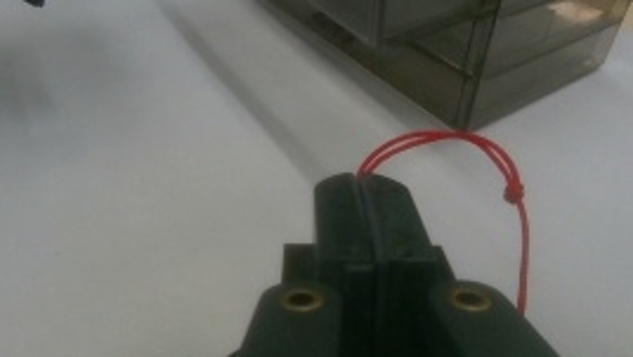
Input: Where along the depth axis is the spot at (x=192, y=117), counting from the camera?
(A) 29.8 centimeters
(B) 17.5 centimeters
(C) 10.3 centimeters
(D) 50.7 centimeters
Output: (A)
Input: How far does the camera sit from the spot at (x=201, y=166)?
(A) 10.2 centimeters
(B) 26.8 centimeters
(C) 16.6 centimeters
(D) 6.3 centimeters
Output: (B)
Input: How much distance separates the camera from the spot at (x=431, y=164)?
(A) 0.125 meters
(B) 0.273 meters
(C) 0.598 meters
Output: (B)
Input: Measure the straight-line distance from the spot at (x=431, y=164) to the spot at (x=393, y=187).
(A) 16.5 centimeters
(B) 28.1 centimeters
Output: (A)
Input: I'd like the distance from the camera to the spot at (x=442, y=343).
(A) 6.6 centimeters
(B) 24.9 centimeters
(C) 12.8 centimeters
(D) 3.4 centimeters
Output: (A)
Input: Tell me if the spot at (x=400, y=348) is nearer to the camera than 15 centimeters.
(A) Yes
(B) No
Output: (A)
